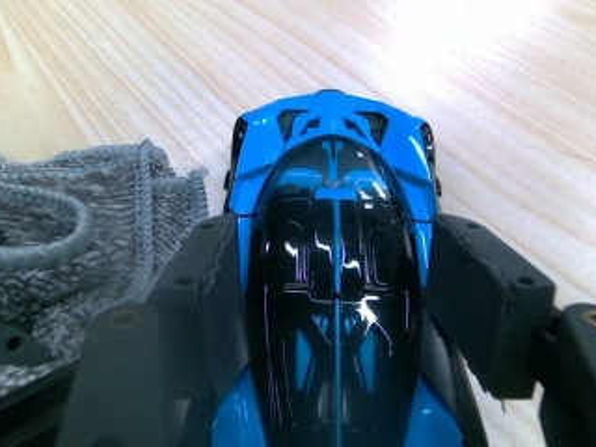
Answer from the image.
Report the depth value at the blue toy car at <334, 233>. Measure in mm. Answer in JSON. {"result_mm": 88}
Give the depth of pixel <526, 338> relative to the camera. Measure in mm. Answer in JSON. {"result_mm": 68}
What's the depth of pixel <53, 390> in this frame? Measure in mm. Answer in JSON. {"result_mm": 62}
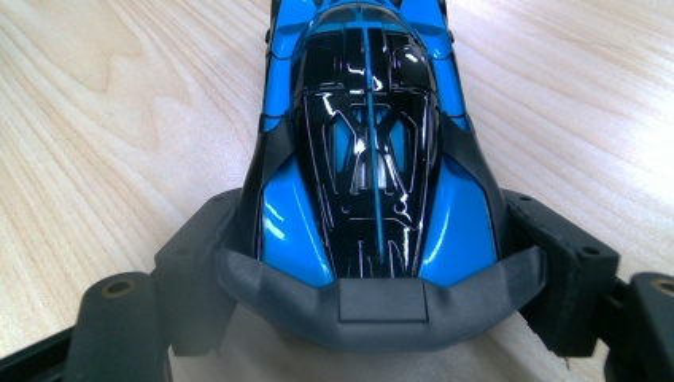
Report the depth value at pixel <412, 118>. Measure in mm. Answer in JSON. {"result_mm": 81}
Give the depth of the blue toy car at <369, 150> relative to the camera. Measure in mm. Answer in JSON. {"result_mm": 73}
What's the depth of pixel <538, 124> in this frame? Measure in mm. Answer in JSON. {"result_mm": 129}
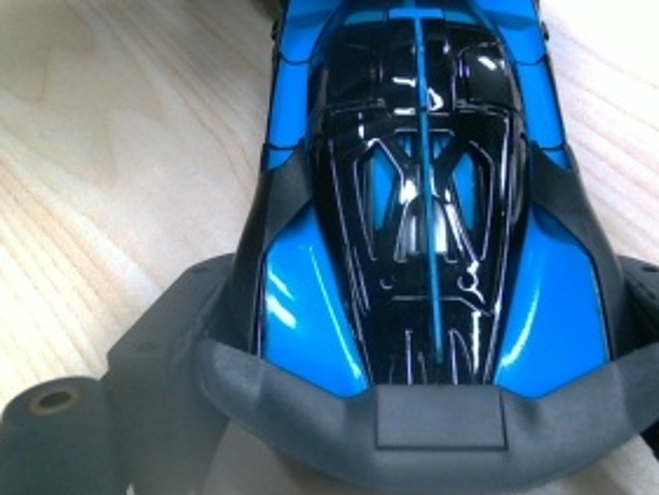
Report the depth value at the car at <420, 212>. Measure in mm. Answer in JSON. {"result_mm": 73}
Give the depth of pixel <458, 367> relative to the camera. Measure in mm. Answer in JSON. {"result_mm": 65}
What's the depth of the grey bumper at <439, 418> in this frame? Measure in mm. Answer in JSON. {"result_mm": 58}
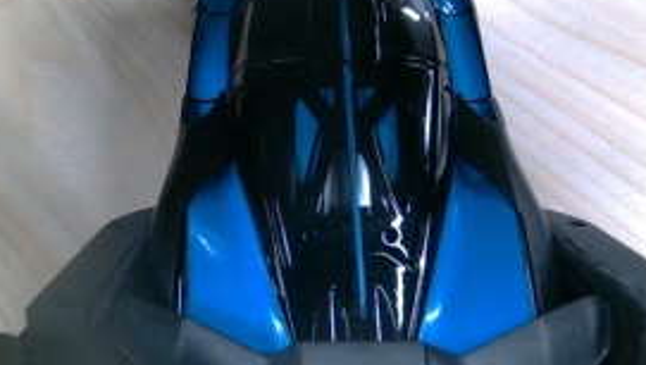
Report the depth value at the glossy blue-and-black toy car at <344, 151>. Measure in mm. Answer in JSON. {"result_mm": 73}
Give the depth of pixel <127, 170> relative to the camera. Measure in mm. Answer in JSON. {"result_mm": 119}
What's the depth of pixel <558, 27> in this frame? Measure in mm. Answer in JSON. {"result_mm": 152}
